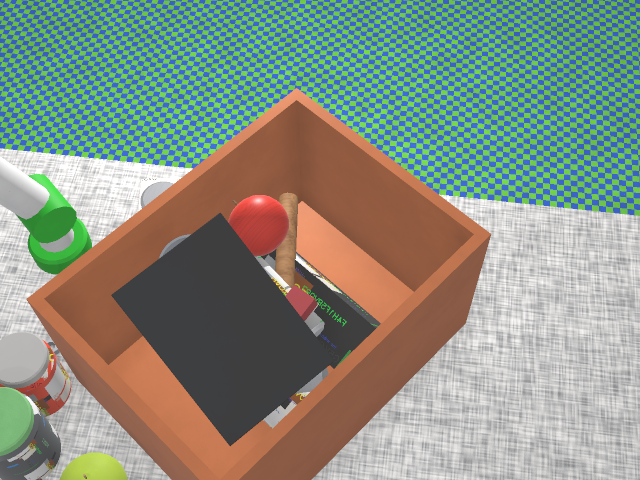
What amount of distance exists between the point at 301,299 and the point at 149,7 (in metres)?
1.637

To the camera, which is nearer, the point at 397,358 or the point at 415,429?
the point at 397,358

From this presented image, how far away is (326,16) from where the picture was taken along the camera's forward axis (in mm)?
2401

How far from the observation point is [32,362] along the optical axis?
3.341 ft

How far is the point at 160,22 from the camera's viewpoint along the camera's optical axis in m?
2.398

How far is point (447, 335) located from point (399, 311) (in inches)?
8.59

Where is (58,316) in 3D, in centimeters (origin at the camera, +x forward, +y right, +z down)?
(92.2, -27.1, 7.9)

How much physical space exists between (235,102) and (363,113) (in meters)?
0.324

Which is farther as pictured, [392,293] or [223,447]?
[392,293]

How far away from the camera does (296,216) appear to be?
1134 mm

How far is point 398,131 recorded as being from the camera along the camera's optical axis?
219.4cm

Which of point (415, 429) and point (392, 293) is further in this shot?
point (392, 293)

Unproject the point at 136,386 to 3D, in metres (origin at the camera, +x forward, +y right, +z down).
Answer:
(1.113, -0.229, 0.183)

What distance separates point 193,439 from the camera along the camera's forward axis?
1076 millimetres

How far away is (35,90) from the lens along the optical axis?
2.279 metres

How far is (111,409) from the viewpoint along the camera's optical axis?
1037 millimetres

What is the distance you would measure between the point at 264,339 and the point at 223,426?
0.091 meters
